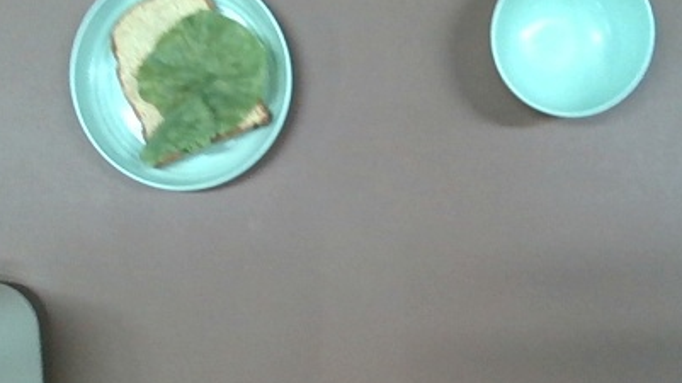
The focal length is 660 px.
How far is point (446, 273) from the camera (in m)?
0.620
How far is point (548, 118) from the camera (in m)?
0.605
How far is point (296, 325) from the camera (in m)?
0.630
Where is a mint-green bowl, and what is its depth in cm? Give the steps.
Position in the image: (574, 21)
Endpoints: (490, 34), (653, 34)
Apparent span = 653 - 490 = 163 px
Real span ≈ 13.5 cm
Depth = focal length * real span / apparent span = 660 * 13.5 / 163 = 54.7 cm
